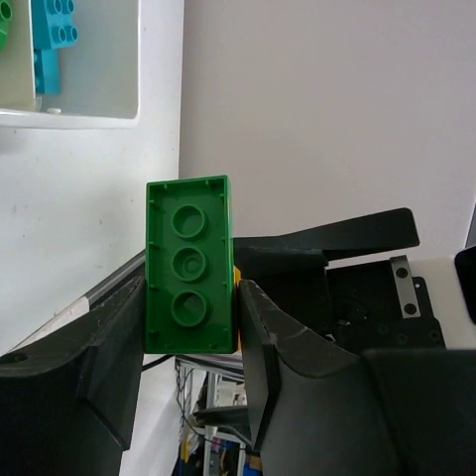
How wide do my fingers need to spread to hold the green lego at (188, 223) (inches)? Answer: About 1.3 in
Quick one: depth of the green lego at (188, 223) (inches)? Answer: About 5.9 in
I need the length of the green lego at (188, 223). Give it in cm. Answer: About 6.4 cm
